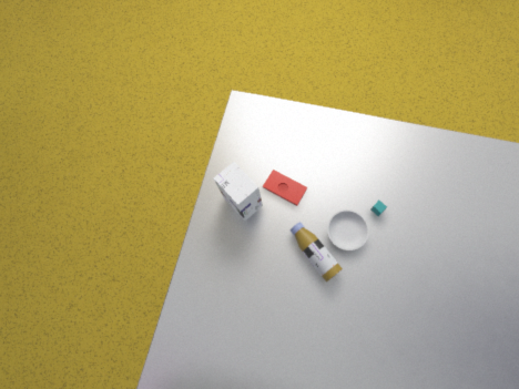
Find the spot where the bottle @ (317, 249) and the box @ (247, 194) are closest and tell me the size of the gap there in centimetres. 8.6
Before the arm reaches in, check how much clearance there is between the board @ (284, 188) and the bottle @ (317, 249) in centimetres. 4.3
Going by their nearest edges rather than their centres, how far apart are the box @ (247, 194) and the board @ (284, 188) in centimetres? 2.8
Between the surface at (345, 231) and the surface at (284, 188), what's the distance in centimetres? 16.4
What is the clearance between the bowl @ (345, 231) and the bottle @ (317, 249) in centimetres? 1.9
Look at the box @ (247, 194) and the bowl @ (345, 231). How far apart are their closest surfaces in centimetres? 14.9
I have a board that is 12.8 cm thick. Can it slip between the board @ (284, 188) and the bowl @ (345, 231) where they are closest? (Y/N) N
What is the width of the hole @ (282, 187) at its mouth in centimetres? 2.4
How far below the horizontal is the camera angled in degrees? 71
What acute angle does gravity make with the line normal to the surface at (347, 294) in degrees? 0
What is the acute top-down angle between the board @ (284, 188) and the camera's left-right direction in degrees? 31
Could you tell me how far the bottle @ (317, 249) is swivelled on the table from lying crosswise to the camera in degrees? 54
